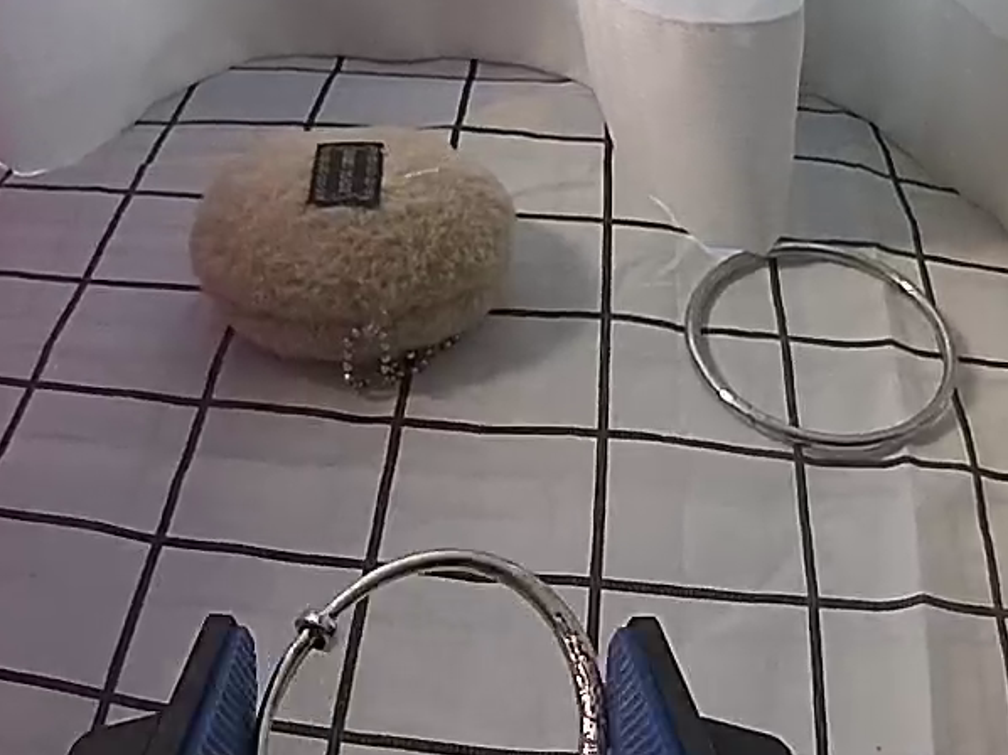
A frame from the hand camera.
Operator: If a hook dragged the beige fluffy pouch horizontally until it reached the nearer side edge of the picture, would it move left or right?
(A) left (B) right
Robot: (A) left
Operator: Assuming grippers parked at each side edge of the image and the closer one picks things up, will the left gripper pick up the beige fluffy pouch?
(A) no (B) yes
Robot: (B) yes
